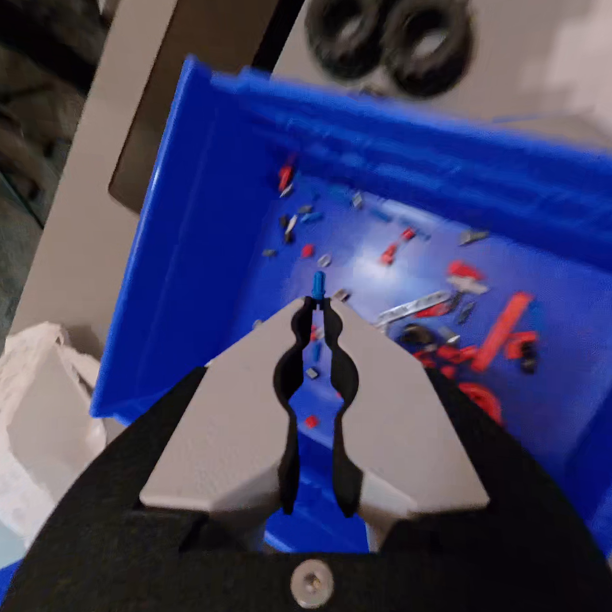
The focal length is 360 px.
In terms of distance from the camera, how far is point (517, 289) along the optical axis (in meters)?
0.225

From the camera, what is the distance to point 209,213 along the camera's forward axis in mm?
244

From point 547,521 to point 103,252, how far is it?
0.399 meters

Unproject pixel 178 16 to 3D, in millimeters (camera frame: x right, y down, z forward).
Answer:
(-107, -242, 330)

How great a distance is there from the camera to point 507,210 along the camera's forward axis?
188 mm

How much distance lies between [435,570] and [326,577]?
0.016 m

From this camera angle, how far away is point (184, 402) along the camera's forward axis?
84mm

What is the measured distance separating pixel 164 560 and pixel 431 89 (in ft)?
0.923

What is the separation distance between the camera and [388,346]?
0.342ft

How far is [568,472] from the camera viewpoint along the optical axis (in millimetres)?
205

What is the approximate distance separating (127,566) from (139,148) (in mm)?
369

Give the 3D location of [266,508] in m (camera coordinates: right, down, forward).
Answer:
(-0.008, 0.041, 0.067)

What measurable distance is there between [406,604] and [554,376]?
8.75 inches

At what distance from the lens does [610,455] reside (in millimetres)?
176

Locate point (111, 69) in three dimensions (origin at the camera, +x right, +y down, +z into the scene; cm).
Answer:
(-18.0, -21.6, 36.0)

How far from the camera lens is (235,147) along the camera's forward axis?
0.790 ft

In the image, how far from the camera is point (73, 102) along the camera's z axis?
143.1 centimetres
